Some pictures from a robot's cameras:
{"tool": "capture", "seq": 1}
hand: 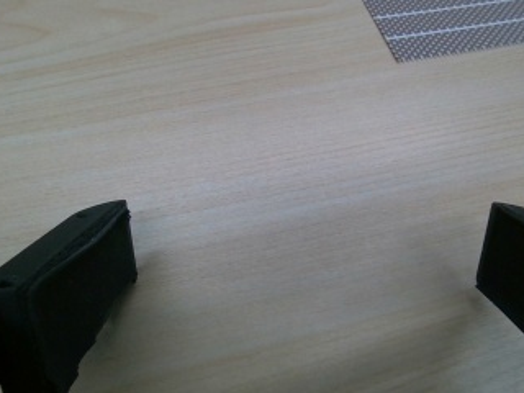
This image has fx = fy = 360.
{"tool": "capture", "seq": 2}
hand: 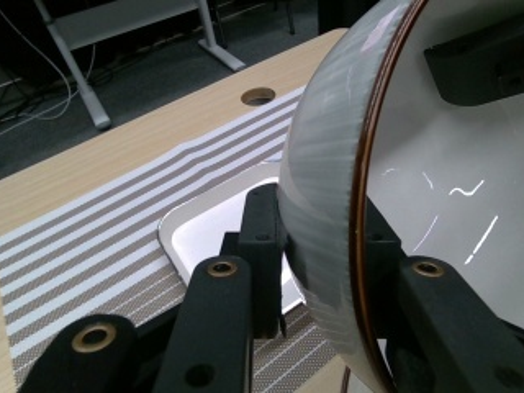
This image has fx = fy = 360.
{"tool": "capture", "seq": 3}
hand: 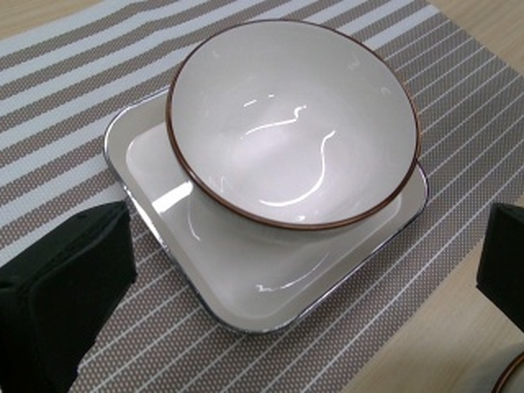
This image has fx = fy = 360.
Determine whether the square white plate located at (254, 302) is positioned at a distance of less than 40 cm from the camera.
yes
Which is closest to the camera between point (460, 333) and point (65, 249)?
point (65, 249)
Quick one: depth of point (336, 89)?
around 19.5 cm
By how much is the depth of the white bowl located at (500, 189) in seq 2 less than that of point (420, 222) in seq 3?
6.1 cm
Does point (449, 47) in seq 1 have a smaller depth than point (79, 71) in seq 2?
yes
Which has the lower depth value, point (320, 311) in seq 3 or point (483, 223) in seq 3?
point (320, 311) in seq 3
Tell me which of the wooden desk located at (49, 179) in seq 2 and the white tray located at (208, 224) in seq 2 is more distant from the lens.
the wooden desk
